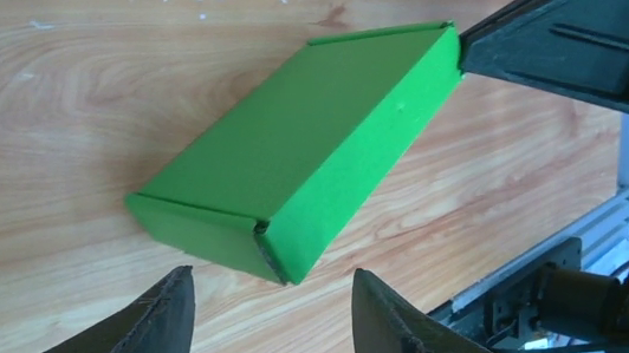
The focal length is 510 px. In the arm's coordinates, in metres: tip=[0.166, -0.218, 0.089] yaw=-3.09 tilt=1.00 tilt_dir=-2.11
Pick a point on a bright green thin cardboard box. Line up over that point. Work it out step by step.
Bright green thin cardboard box: at (261, 191)
Spot straight below the gripper: (138, 240)
Offset right in the image: about 0.011 m
Offset up in the image: about 0.023 m
Image right, in the arm's axes = (cos(yaw), sin(yaw)) = (cos(-3.09), sin(-3.09)) = (-0.999, -0.052)
Image up, in the arm's axes = (-sin(yaw), cos(yaw)) = (0.052, -0.999)
Move = offset right * image right + offset up * image up = 0.011 * (-0.999, -0.052) + 0.023 * (0.052, -0.999) = (-0.010, -0.024) m
Goal = tip + move = (0.166, -0.218) + (-0.010, -0.024) = (0.156, -0.242) m
Distance to move = sqrt((-0.010)^2 + (-0.024)^2) = 0.026 m
Lined up already (within 0.02 m)? 0.026 >= 0.02, so no
